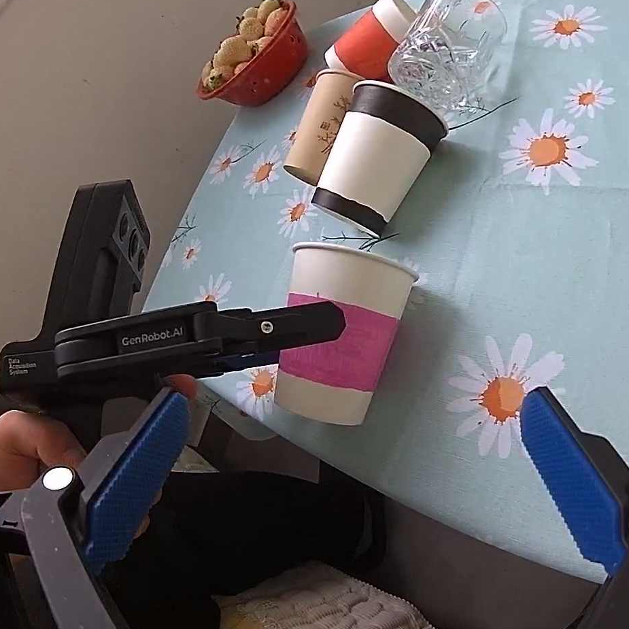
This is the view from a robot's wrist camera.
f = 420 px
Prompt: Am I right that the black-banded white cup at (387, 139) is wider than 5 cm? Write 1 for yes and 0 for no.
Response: 1

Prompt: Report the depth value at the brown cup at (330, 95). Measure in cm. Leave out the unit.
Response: 30.8

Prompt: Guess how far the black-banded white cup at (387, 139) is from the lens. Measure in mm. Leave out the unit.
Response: 255

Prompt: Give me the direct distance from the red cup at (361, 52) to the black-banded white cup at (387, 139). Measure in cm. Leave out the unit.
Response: 14.7

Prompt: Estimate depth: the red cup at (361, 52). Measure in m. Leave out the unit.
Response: 0.342

